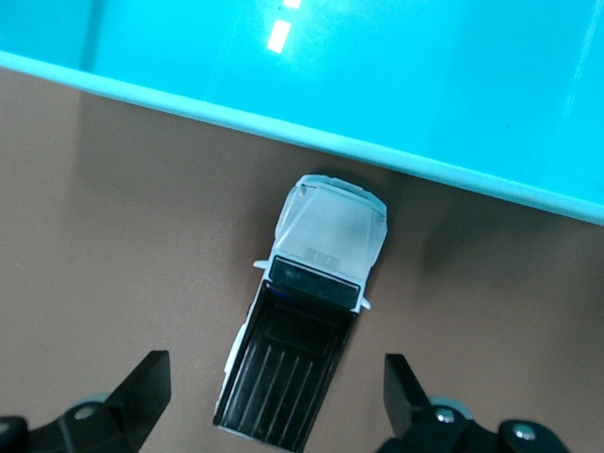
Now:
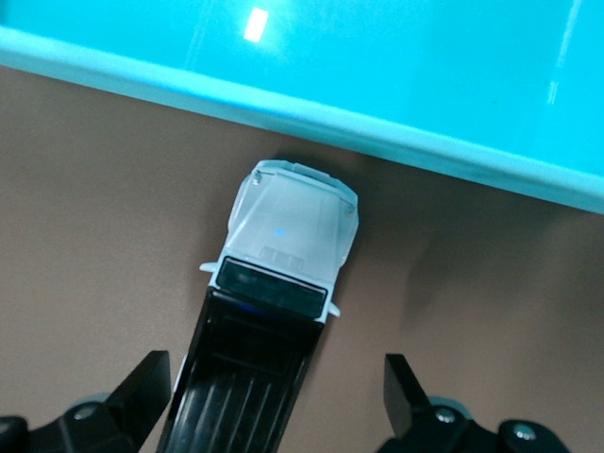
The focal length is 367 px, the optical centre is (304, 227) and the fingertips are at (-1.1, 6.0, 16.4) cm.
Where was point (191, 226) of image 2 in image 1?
[239, 228]
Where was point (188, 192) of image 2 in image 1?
[238, 198]
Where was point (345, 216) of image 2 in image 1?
[376, 224]
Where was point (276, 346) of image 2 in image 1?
[318, 329]
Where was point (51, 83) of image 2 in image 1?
[128, 107]
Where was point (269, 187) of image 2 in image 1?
[312, 198]
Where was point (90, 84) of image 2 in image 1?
[159, 109]
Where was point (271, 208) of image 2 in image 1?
[313, 215]
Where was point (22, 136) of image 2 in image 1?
[103, 151]
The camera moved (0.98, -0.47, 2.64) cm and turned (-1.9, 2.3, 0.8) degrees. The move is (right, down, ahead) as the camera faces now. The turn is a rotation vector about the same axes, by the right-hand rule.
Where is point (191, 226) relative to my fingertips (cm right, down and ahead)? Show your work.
Same point in image 1: (239, 228)
Lens distortion: small
Corrected for the turn = (239, 228) rotated by (1.9, -2.3, -0.8) degrees = (224, 217)
Disparity in x = 224 - 191 = 33 px
Pixels from centre = 224 - 304 = -80 px
Depth = (focal length * move right - pixels from centre * move ahead) / disparity = (367 * 0.98 - (-80) * 2.64) / 33 = (359.66 - (-211.2)) / 33 = 570.86 / 33 = 17.3 cm
Right of the camera = (x - centre x) * depth / focal length = (191 - 304) * 17.3 / 367 = -5.3 cm
Down from the camera = (y - centre y) * depth / focal length = (226 - 227) * 17.3 / 367 = 0.0 cm
Offset = (right, down, depth) - fingertips = (-5.3, 0.0, 17.3) - (-1.1, 6.0, 16.4) = (-4.2, -6.0, 0.9) cm
Between the fingers? no
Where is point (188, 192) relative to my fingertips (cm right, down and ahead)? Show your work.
Same point in image 1: (238, 198)
Lens distortion: small
Corrected for the turn = (238, 198) rotated by (1.9, -2.3, -0.8) degrees = (222, 186)
Disparity in x = 222 - 188 = 34 px
Pixels from centre = 222 - 304 = -82 px
Depth = (focal length * move right - pixels from centre * move ahead) / disparity = (367 * 0.98 - (-82) * 2.64) / 34 = (359.66 - (-216.48)) / 34 = 576.14 / 34 = 16.9 cm
Right of the camera = (x - centre x) * depth / focal length = (188 - 304) * 16.9 / 367 = -5.3 cm
Down from the camera = (y - centre y) * depth / focal length = (192 - 227) * 16.9 / 367 = -1.6 cm
Offset = (right, down, depth) - fingertips = (-5.3, -1.6, 16.9) - (-1.1, 6.0, 16.4) = (-4.2, -7.6, 0.5) cm
Between the fingers? no
